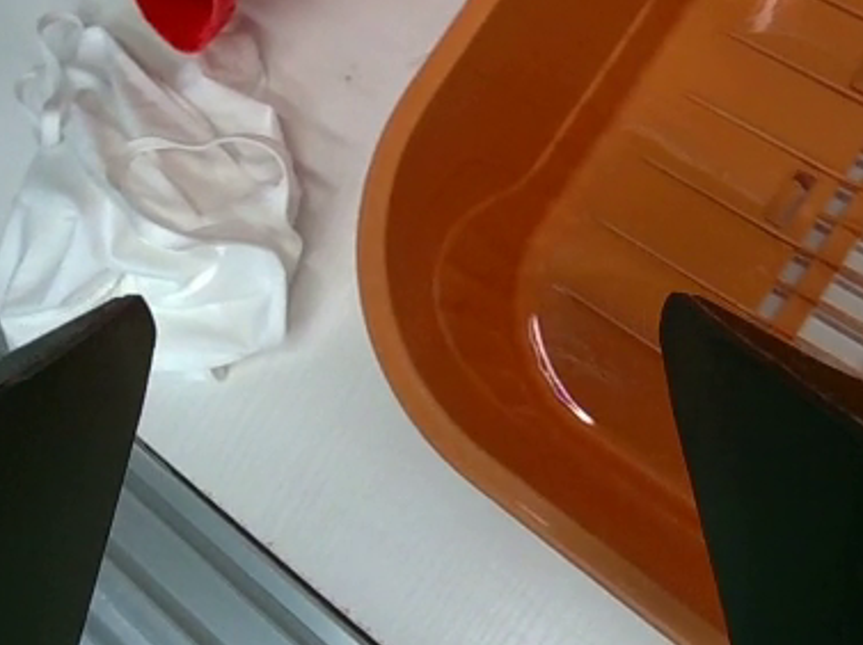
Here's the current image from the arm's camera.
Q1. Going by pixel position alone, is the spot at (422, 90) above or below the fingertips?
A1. Above

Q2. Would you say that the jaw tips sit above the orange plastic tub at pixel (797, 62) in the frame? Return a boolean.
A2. False

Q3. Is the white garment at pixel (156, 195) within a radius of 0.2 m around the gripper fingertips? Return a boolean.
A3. False

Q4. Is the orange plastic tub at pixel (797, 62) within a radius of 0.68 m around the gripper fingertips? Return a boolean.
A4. True

